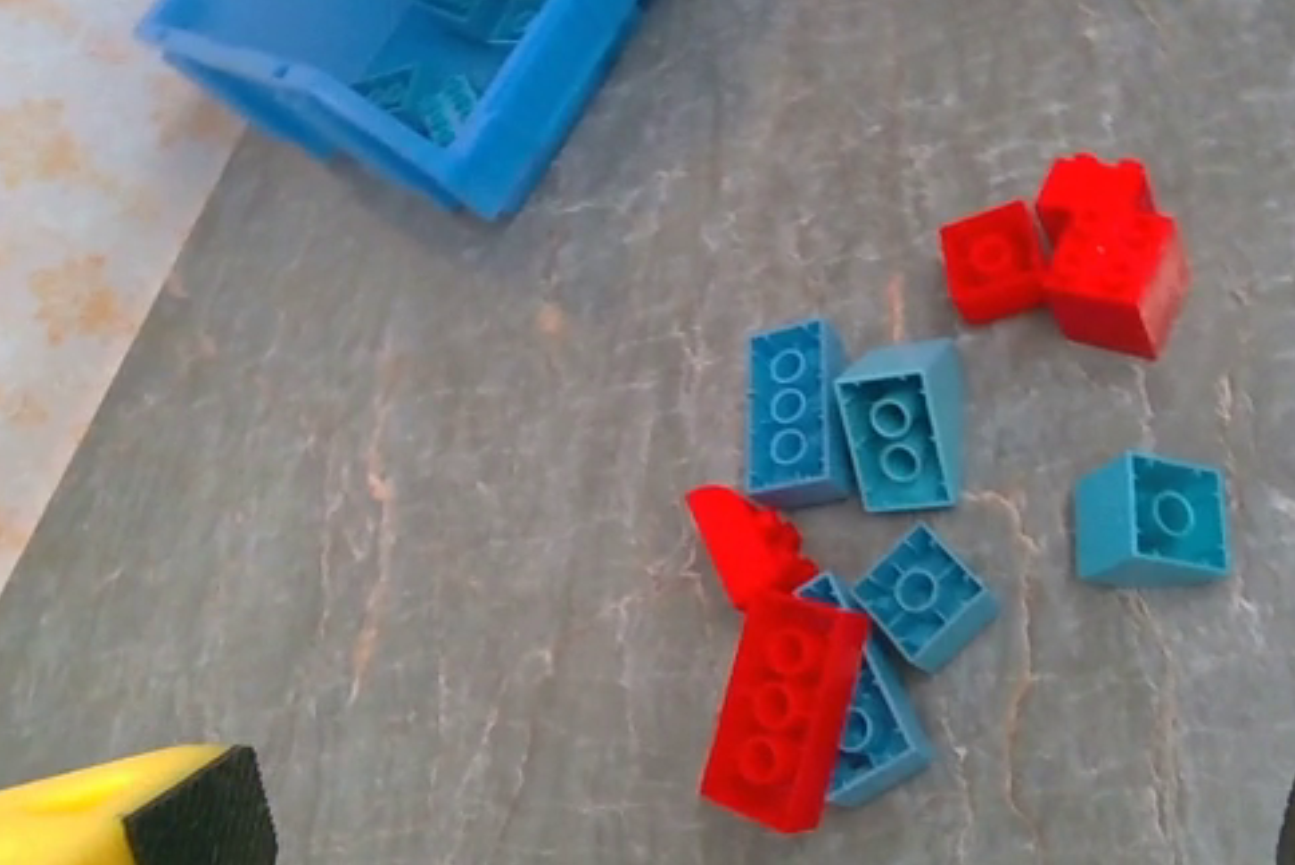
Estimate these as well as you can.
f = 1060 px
Going by the picture alone, is the blue bin at [290, 9] up or down from the long red lego at [795, 660]? One word. Up
Would a robot that picked up the blue brick at [1146, 512] and carried it to the blue bin at [290, 9] need to move it farther from the camera or closer to the camera? Farther
Pretend the robot grabs the long red lego at [795, 660] and brings it to the blue brick at [1146, 512]. Does the gripper carry it left or right in the frame? Right
Is the blue brick at [1146, 512] narrow enough to fit in a gripper that opens to 9cm? Yes
Seen from the wrist camera, is moving the blue brick at [1146, 512] toward the blue bin at [290, 9] a move to the right or to the left? Left
